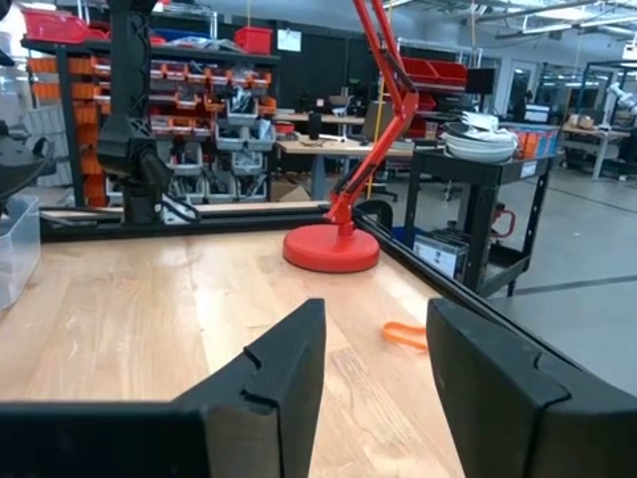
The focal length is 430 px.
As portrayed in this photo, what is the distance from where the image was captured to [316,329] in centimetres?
8.7

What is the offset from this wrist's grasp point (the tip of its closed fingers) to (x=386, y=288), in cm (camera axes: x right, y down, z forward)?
(7.6, 4.6, 45.3)

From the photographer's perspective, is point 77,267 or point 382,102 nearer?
point 77,267

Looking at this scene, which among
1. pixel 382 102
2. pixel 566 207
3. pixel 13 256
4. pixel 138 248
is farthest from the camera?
pixel 566 207

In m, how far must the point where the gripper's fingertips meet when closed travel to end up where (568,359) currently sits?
0.382

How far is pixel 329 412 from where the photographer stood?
34.1 cm

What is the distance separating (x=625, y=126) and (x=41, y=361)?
6802 mm

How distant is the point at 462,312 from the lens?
0.309ft

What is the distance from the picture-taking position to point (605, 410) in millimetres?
52

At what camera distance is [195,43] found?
207.8 centimetres

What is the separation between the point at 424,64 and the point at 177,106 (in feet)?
11.436

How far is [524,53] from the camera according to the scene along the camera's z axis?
5354 mm

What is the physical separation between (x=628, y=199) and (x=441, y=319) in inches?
243.48

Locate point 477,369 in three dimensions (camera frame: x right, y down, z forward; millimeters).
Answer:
(29, 24, 76)

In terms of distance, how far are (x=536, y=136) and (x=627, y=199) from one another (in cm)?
397.4

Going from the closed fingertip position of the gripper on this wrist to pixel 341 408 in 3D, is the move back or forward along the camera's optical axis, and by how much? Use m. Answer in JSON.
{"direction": "forward", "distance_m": 0.236}

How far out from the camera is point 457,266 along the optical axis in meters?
1.994

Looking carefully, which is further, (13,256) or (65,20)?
(65,20)

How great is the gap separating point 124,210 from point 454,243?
1.666 metres

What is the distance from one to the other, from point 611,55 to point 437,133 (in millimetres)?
4195

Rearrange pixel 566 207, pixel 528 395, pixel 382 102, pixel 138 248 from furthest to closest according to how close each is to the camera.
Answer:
pixel 566 207 → pixel 382 102 → pixel 138 248 → pixel 528 395

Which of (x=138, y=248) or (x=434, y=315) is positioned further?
(x=138, y=248)

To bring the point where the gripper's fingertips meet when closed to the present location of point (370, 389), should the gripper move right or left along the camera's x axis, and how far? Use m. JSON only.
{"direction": "right", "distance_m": 0.031}

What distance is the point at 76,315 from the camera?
18.09 inches

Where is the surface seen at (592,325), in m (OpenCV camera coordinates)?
(1.424, 0.452, 2.169)

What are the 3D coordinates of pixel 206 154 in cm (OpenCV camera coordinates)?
(-58.0, -43.7, 225.2)

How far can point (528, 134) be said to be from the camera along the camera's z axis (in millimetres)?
2013
